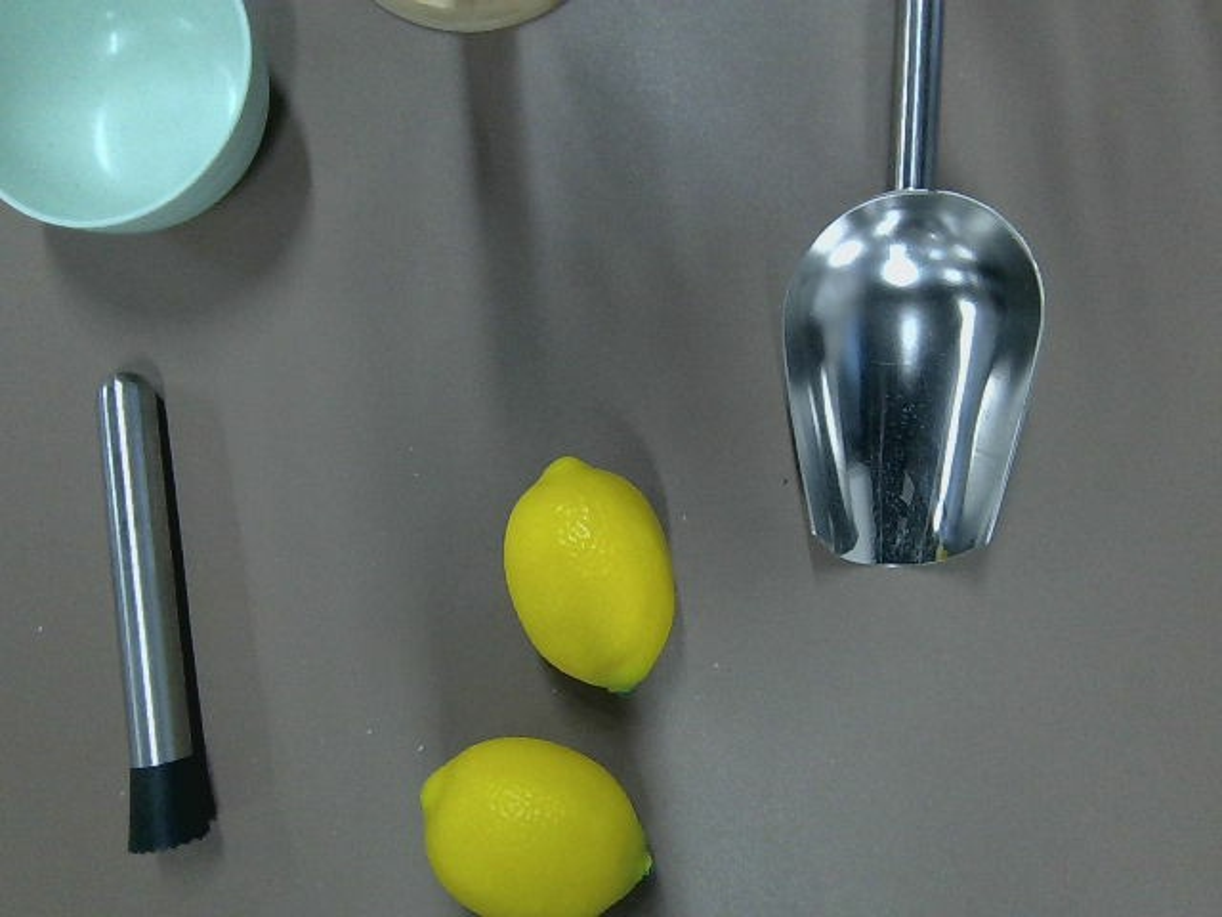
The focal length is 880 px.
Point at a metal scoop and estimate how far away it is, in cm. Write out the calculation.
Location: (917, 381)
Edge pixels: (793, 283), (1041, 283)
Size in pixels = 1041 - 793 = 248 px
Real size ≈ 9.2 cm
Distance from the camera = focal length * real size / size in pixels = 880 * 9.2 / 248 = 32.6 cm
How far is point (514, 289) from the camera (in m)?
0.395
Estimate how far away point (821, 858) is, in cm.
36.5
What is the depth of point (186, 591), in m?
0.404
